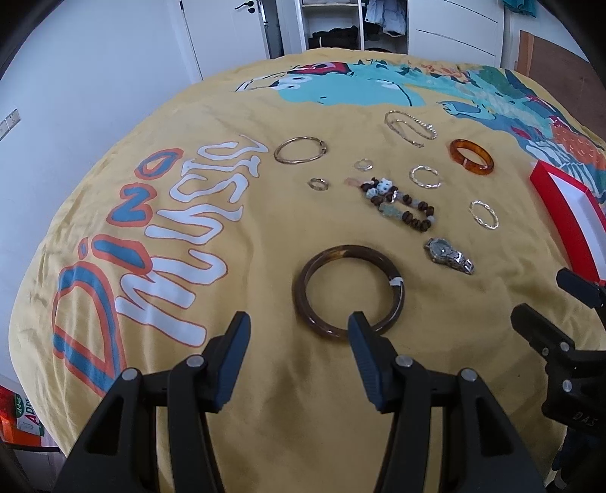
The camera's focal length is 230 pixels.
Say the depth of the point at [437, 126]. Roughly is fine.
0.29 metres from the camera.
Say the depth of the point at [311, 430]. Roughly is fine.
0.11 metres from the camera.
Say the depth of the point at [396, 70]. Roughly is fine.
0.53 metres from the camera.
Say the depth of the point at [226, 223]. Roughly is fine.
0.20 metres from the camera.
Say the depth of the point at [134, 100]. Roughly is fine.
1.07 metres from the camera.
